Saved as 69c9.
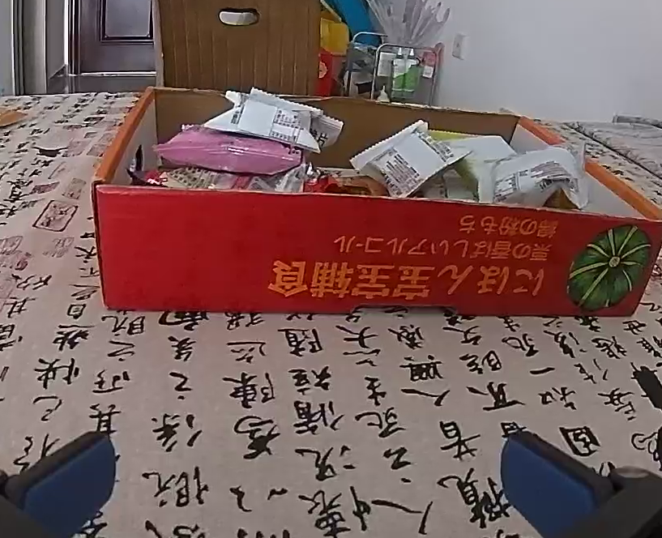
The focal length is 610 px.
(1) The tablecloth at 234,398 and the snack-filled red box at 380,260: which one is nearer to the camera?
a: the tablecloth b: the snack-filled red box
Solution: a
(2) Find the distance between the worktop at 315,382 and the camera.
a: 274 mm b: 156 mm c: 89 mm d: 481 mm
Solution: a
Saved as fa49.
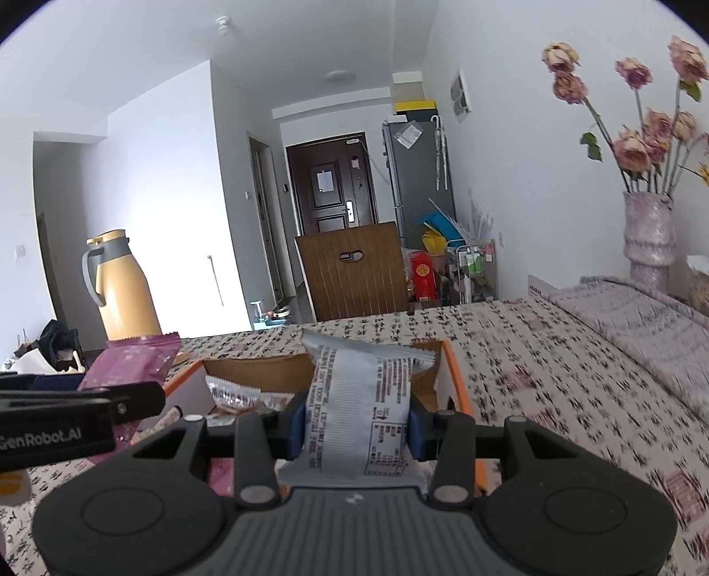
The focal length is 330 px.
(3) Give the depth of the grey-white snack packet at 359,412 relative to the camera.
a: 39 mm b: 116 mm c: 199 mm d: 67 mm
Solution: b
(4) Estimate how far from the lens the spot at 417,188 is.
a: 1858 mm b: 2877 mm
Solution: b
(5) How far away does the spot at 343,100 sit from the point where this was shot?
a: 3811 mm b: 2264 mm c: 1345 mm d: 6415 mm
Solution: a
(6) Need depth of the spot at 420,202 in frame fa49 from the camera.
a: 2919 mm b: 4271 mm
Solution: a
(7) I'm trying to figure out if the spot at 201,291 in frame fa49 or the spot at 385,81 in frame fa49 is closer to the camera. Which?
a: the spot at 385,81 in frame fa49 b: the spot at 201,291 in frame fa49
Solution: b
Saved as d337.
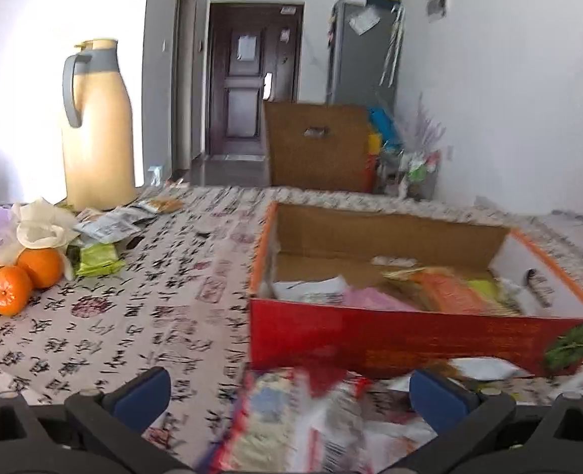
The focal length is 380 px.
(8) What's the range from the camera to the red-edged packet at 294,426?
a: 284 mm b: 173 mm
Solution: b
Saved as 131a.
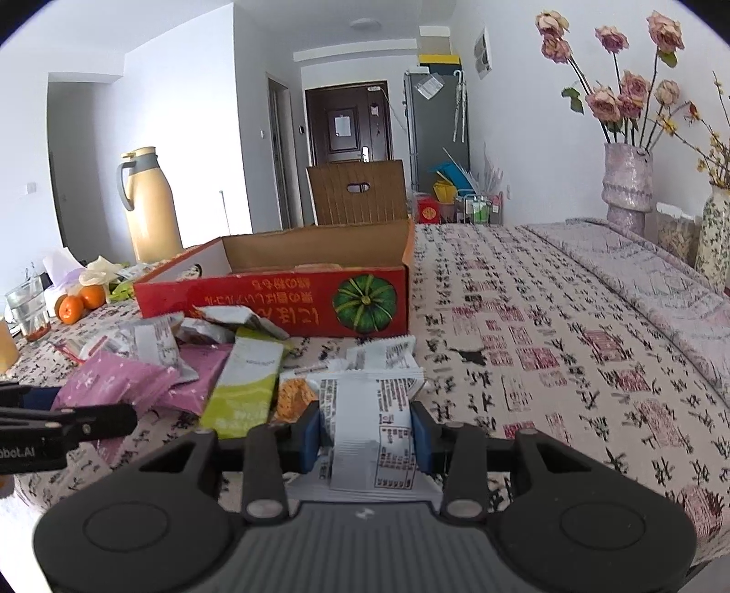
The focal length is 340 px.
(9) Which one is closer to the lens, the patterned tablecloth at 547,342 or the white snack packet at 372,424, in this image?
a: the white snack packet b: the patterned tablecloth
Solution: a
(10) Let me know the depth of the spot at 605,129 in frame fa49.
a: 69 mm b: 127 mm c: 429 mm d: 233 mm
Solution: c
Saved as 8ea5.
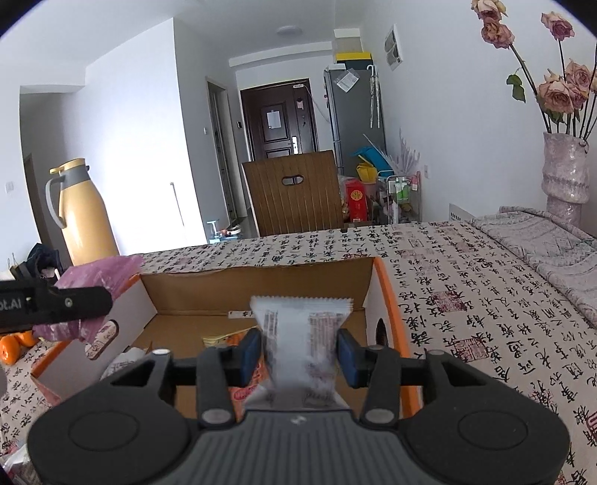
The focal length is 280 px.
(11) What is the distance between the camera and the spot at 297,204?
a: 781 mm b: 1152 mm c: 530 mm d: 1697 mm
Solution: b
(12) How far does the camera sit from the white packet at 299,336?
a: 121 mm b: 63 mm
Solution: a
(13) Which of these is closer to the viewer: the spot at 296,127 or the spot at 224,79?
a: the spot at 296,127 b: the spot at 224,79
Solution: b
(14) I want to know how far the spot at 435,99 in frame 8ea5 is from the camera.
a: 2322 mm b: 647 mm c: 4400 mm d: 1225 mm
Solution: d
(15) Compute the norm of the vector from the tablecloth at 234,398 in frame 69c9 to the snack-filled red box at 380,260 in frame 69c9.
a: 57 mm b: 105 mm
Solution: b
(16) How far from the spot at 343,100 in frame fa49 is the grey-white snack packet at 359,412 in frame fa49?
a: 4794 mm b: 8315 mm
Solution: a
